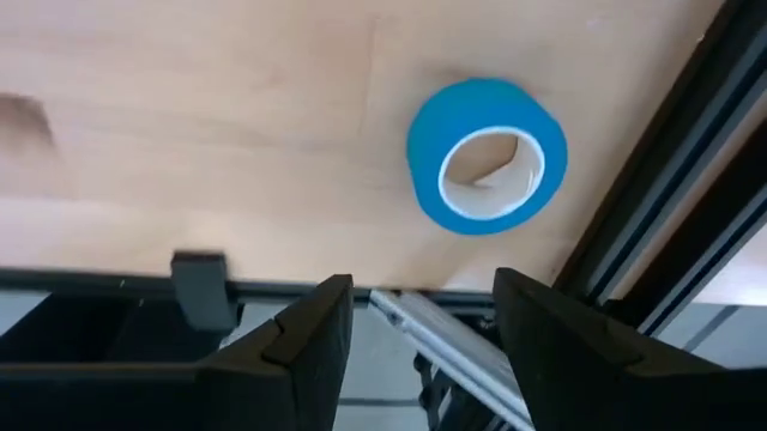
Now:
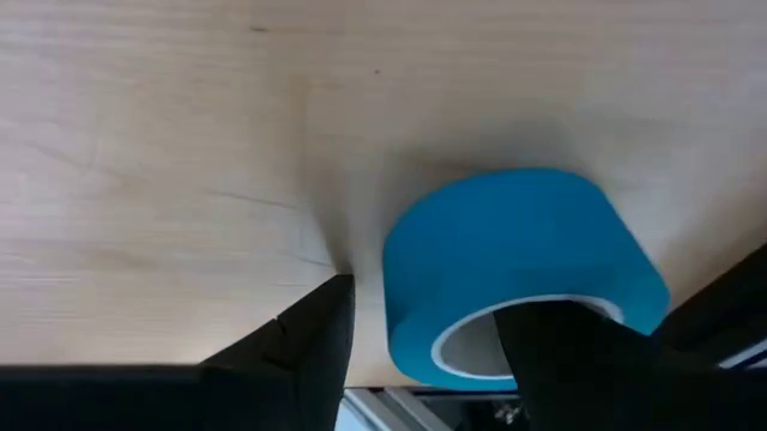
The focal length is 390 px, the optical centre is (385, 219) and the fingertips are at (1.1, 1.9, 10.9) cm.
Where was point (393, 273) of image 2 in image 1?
[412, 144]
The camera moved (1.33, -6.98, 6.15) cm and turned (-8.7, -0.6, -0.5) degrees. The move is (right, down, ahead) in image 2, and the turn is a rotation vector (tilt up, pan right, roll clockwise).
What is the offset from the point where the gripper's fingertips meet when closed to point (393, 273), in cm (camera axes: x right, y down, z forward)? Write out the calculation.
Same point in image 1: (412, 144)
Lens distortion: small
With the camera's turn undone = (412, 144) rotated by (8.7, 0.6, 0.5) degrees = (418, 80)
Disparity in y = 80 - 273 = -193 px
Pixels from centre = 80 - 219 = -139 px
Depth = (focal length * move down - pixels from centre * move ahead) / disparity = (390 * (-6.98) - (-139) * 6.15) / (-193) = (-2722.2 - (-854.85)) / (-193) = -1867.35 / (-193) = 9.7 cm
Right of the camera = (x - centre x) * depth / focal length = (393 - 385) * 9.7 / 390 = 0.2 cm
Down from the camera = (y - centre y) * depth / focal length = (273 - 219) * 9.7 / 390 = 1.3 cm
From the fingertips = (right, down, depth) - fingertips = (0.2, 1.3, 9.7) - (1.1, 1.9, 10.9) = (-0.9, -0.6, -1.2) cm
Would the fingertips close on that exact spot? yes
